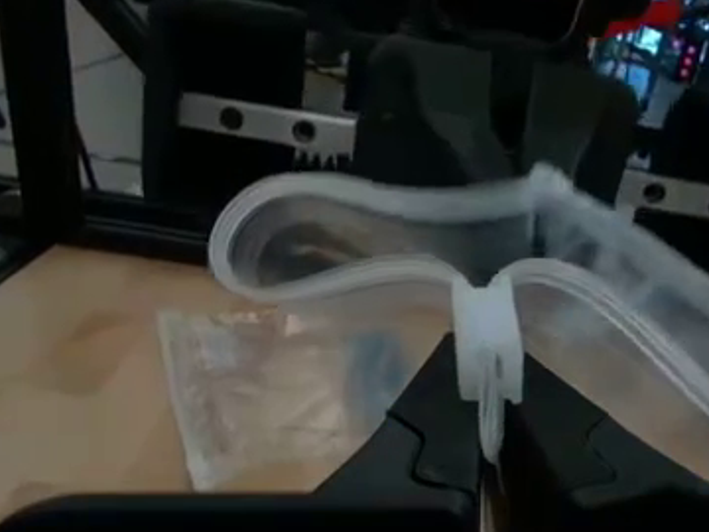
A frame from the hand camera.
Question: What's the camera's distance to the surface at x=457, y=387 (m)? A rough figure will do.
Answer: 0.08 m or so.

Question: What's the camera's distance to the surface at x=581, y=97 (m)? A rough figure will do.
Answer: 0.16 m or so.

Question: What's the camera's distance to the surface at x=306, y=160 (m)? A rough figure will do.
Answer: 0.19 m or so.

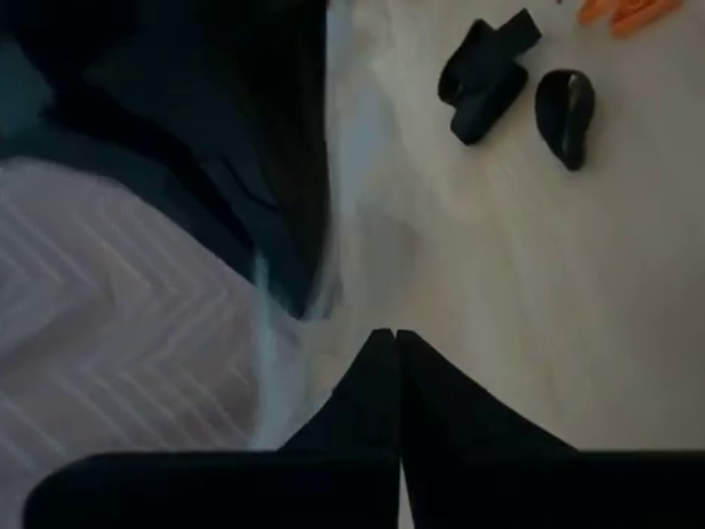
Question: What's the camera's distance to the surface at x=297, y=69 (m)? A rough figure will do.
Answer: 0.10 m or so.

Question: What's the camera's distance to the surface at x=75, y=150 (m)? A rough figure will do.
Answer: 0.10 m or so.

Question: What's the camera's distance to the surface at x=689, y=206 (m)? A rough figure will do.
Answer: 0.21 m or so.

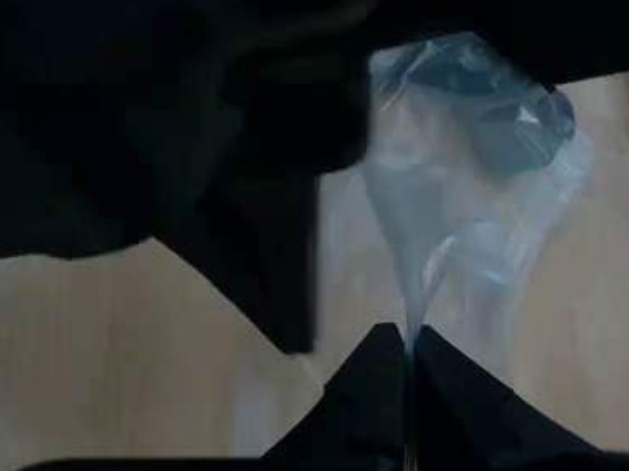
Question: What's the camera's distance to the surface at x=524, y=59 (m)? A rough figure will do.
Answer: 0.09 m or so.

Question: What's the camera's distance to the surface at x=7, y=326 (m)? A rough figure will do.
Answer: 0.22 m or so.

Question: What's the camera's distance to the surface at x=499, y=333 (m)? A rough figure will do.
Answer: 0.30 m or so.

